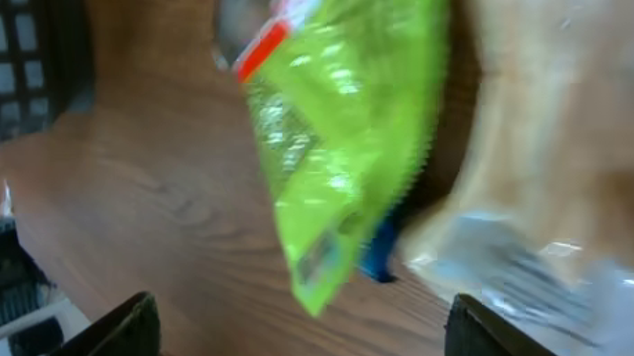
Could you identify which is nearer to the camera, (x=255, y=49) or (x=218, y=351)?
(x=255, y=49)

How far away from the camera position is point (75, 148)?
471 mm

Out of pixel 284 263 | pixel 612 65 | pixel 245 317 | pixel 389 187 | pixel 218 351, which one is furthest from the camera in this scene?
pixel 218 351

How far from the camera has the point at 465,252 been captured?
0.496 feet

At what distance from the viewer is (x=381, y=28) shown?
12.6cm

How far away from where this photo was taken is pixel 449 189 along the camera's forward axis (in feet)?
0.654

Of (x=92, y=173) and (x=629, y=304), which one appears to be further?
(x=92, y=173)

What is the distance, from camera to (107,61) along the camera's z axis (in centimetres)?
37.7

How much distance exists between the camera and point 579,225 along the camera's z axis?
0.117 m

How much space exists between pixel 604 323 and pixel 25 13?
1.376 feet

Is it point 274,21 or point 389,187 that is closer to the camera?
point 389,187

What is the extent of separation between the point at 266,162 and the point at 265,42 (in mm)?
47

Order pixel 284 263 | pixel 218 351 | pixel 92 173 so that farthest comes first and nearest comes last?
pixel 92 173
pixel 218 351
pixel 284 263

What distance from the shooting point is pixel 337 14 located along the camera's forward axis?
13.9cm

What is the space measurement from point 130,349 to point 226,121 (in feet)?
0.733

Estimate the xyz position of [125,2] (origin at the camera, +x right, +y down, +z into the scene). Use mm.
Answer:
(-149, -136, 335)

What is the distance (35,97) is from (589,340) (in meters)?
0.410

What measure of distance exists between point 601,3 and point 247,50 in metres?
0.118

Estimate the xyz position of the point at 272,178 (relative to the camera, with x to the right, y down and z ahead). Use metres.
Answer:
(-0.018, 0.000, 0.180)

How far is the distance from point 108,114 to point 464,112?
1.088ft

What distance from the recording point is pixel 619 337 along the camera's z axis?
12.4 centimetres

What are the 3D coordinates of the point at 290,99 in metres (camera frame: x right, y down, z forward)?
(-0.010, -0.029, 0.163)

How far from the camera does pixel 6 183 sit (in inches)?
27.28
